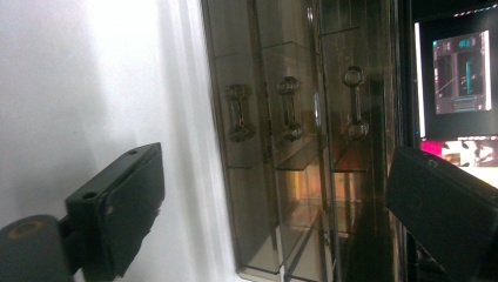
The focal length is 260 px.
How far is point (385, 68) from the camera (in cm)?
11.9
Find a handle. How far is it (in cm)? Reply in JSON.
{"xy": [354, 75], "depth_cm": 12.6}
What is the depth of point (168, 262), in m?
0.131
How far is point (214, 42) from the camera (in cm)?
15.9
